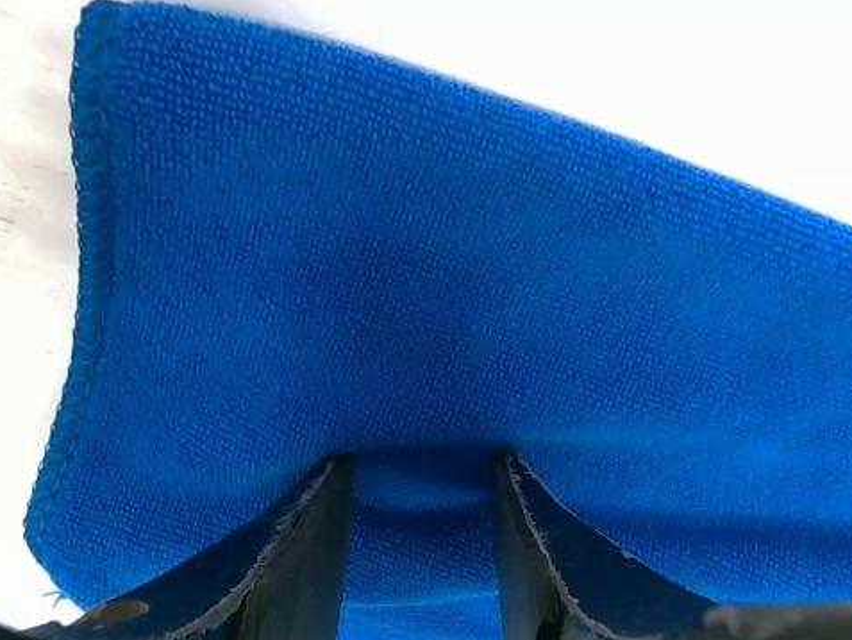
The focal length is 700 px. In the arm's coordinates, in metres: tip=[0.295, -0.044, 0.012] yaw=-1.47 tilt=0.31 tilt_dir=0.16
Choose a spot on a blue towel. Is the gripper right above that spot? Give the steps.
Blue towel: at (365, 254)
Going straight down, the gripper lands at: (423, 459)
Offset right in the picture ≈ -0.009 m
Offset up in the picture ≈ 0.047 m
Picture right, in the arm's axes = (cos(yaw), sin(yaw)) = (cos(-1.47), sin(-1.47)) = (0.101, -0.995)
Picture up, in the arm's axes = (-sin(yaw), cos(yaw)) = (0.995, 0.101)
Move = offset right * picture right + offset up * picture up = -0.009 * (0.101, -0.995) + 0.047 * (0.995, 0.101) = (0.046, 0.014) m
Target = tip + move = (0.295, -0.044) + (0.046, 0.014) = (0.341, -0.030) m
Length of the move = sqrt(0.046^2 + 0.014^2) = 0.048 m
Lined up (within 0.02 m)? 0.048 >= 0.02, so no
